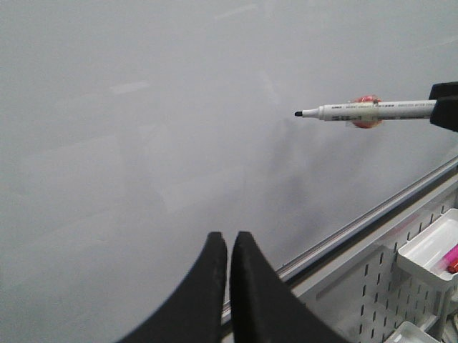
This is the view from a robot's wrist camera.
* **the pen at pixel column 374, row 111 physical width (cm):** 1.5
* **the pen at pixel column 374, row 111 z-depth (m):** 0.292
